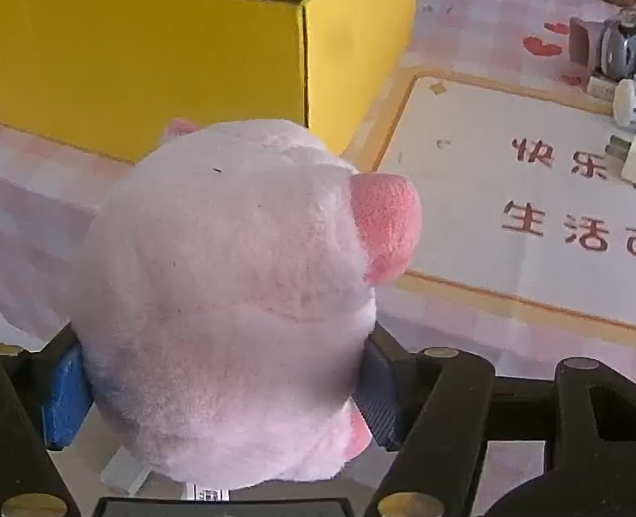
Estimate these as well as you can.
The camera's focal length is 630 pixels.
1. How far from the camera would you say the spot at pixel (558, 168) is? A rough figure will do. Answer in a sentence.
The distance from the camera to the spot at pixel (558, 168) is 369 mm.
2. Out of the spot at pixel (463, 131) and the spot at pixel (476, 397), which is closer in? Answer in a sentence.
From the camera's viewpoint, the closer of the spot at pixel (463, 131) and the spot at pixel (476, 397) is the spot at pixel (476, 397).
3. distance camera the spot at pixel (26, 146)
A rough figure will do. Answer in a sentence.
Along the camera's viewing axis, the spot at pixel (26, 146) is 372 mm out.
4. What's the range from the camera to the spot at pixel (85, 49)? A rough figure will do. Answer in a sentence.
The spot at pixel (85, 49) is at a depth of 311 mm.
5. For my depth test, please say which of the spot at pixel (211, 84) and the spot at pixel (178, 431) is the farther object. Answer in a sentence.
Looking at the spot at pixel (211, 84) and the spot at pixel (178, 431), the one further back is the spot at pixel (211, 84).
6. Say how far the spot at pixel (85, 49) is from the spot at pixel (178, 431). A rough figure will do. Answer in a sentence.
Going straight from the spot at pixel (85, 49) to the spot at pixel (178, 431) covers 267 mm.
